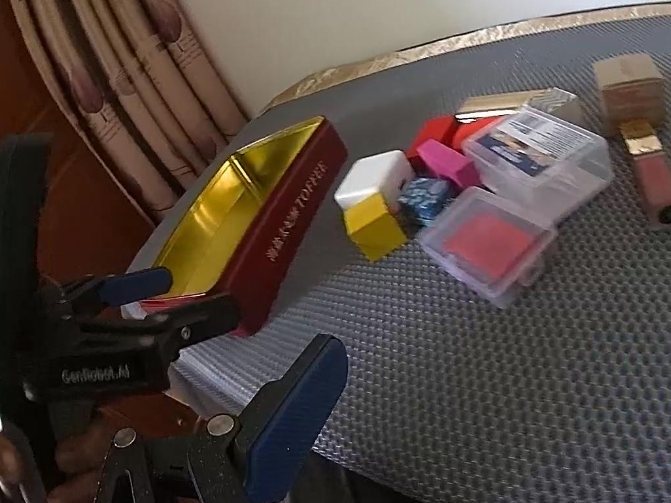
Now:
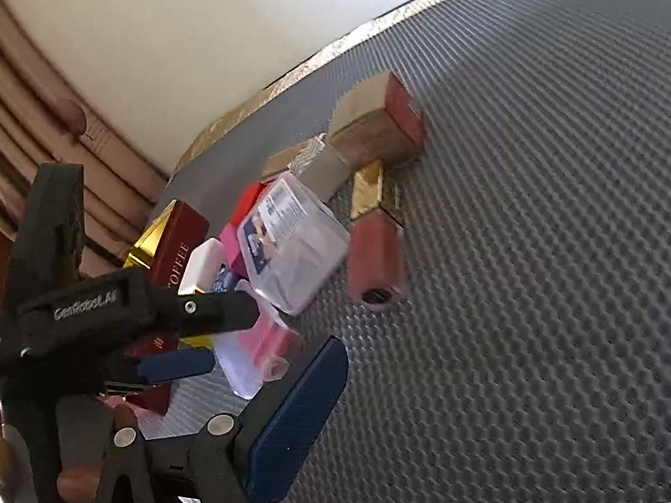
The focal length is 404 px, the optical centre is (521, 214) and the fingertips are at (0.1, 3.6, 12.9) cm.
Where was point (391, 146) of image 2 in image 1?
[654, 111]
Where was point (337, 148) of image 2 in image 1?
[604, 98]
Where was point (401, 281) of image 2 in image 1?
out of view
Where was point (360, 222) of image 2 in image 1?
[644, 158]
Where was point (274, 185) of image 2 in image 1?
[514, 115]
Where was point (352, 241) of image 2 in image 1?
[635, 171]
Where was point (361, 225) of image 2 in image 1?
[645, 160]
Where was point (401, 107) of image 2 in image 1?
[656, 86]
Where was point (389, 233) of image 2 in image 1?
out of view
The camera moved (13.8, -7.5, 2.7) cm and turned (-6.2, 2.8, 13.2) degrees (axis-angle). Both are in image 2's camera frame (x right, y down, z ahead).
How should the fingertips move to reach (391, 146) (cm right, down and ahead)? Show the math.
Same point in image 1: (654, 111)
Lens distortion: small
With the camera's turn undone = (654, 111) rotated by (6.2, -2.8, -13.2) degrees = (605, 39)
Shift in x = 605 − 391 = 214 px
Pixels from centre = 605 − 521 = 84 px
Depth = (focal length × move right − pixels from centre × move ahead) ÷ shift = (404 × 13.8 − 84 × 2.7) ÷ 214 = (5575.2 − 226.8) ÷ 214 = 5348.4 ÷ 214 = 25.0 cm
Right of the camera ≈ -8.5 cm
Down from the camera ≈ -4.4 cm
From the fingertips = (right, down, depth) − fingertips = (-8.5, -4.4, 25.0) − (0.1, 3.6, 12.9) = (-8.6, -8.0, 12.1) cm
Is that point where the fingertips would close? no
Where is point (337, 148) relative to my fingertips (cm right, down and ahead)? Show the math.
Same point in image 1: (604, 98)
Lens distortion: too large to triangulate
Depth ≈ 23.5 cm
Right of the camera ≈ -11.7 cm
Down from the camera ≈ -4.2 cm
From the fingertips = (right, down, depth) − fingertips = (-11.7, -4.2, 23.5) − (0.1, 3.6, 12.9) = (-11.8, -7.8, 10.6) cm
Is that point where the fingertips would close? no
